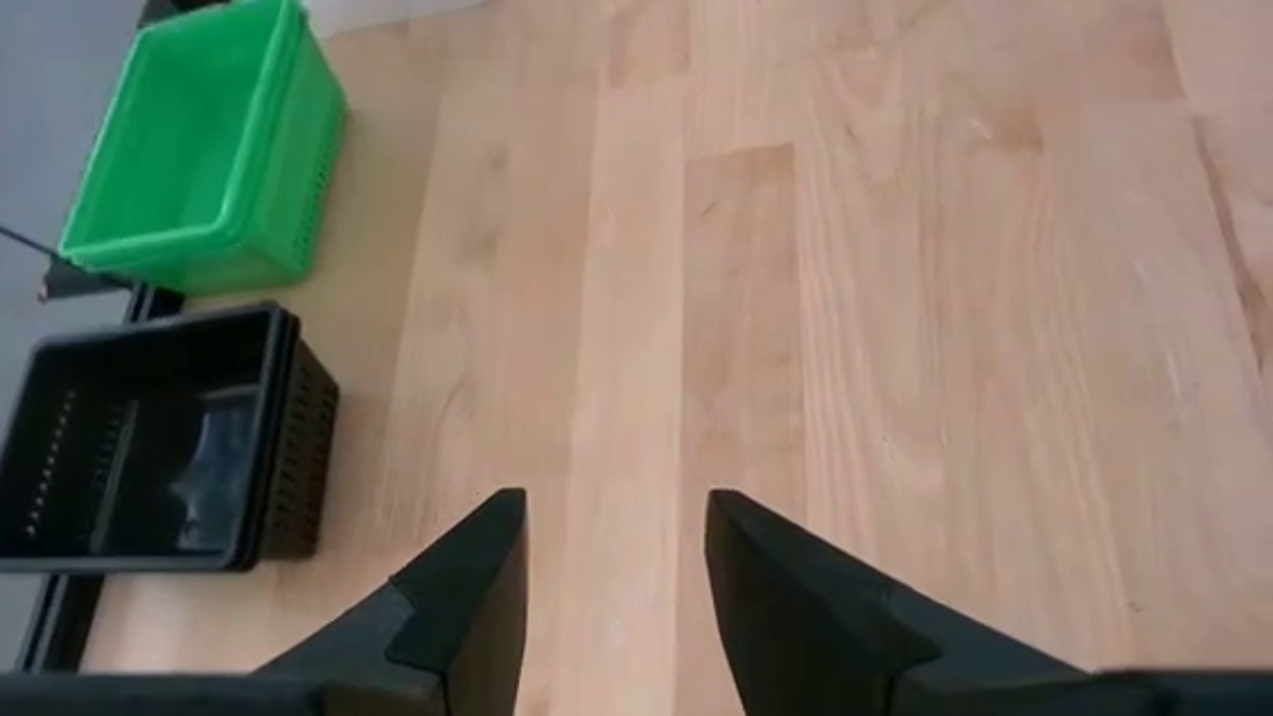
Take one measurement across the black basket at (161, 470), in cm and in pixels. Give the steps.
Real span ≈ 15.9 cm
Opposite edges: (5, 442), (330, 436)
Span in pixels = √((330 − 5)² + (442 − 436)²) = 325 px
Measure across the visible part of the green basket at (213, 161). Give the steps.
Real span ≈ 12.2 cm
Opposite edges: (109, 112), (333, 166)
Span in pixels = √((333 − 109)² + (166 − 112)²) = 230 px
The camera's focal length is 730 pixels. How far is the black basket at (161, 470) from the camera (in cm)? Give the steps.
Distance from the camera = focal length × real span / span in pixels = 730 × 15.9 / 325 = 35.7 cm
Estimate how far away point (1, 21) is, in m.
2.67
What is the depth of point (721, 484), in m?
0.28
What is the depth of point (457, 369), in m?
0.34
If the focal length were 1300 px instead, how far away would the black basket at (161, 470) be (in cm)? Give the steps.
Distance from the camera = focal length × real span / span in pixels = 1300 × 15.9 / 325 = 63.6 cm
